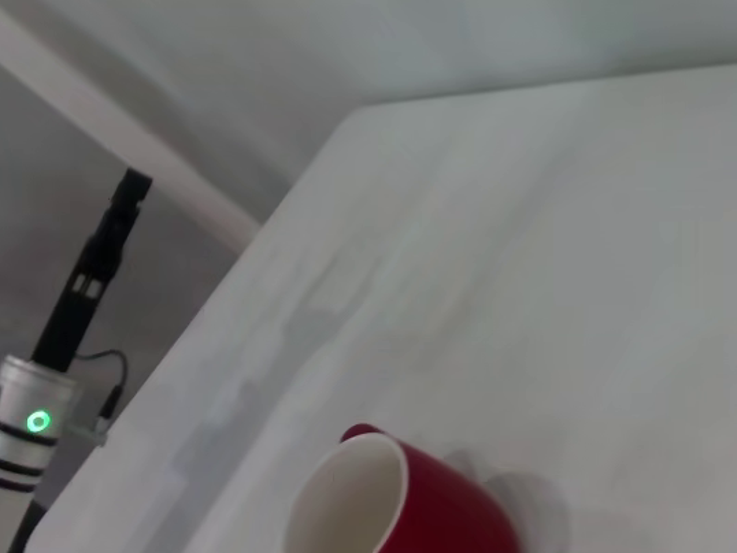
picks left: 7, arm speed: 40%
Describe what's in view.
A red cup with a pale interior is on a white surface, with a silver and black device showing a green ring light at the left.
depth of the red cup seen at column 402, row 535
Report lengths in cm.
33.0 centimeters.
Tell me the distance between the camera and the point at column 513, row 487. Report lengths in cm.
41.3 centimeters.
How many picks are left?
There are 7 picks left.
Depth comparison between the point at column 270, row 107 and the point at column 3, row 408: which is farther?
The point at column 270, row 107.
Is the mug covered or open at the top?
It's open at the top, with no lid on it.
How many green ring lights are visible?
Just one
